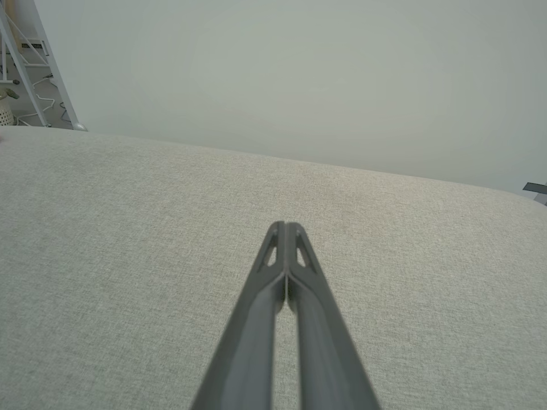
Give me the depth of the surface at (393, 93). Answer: About 53.7 cm
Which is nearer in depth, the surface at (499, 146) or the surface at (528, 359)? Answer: The surface at (528, 359)
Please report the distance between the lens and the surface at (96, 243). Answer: About 27.7 cm
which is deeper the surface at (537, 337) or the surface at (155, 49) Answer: The surface at (155, 49)
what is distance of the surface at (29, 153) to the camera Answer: About 41.5 cm
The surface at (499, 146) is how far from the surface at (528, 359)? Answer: About 48.4 cm
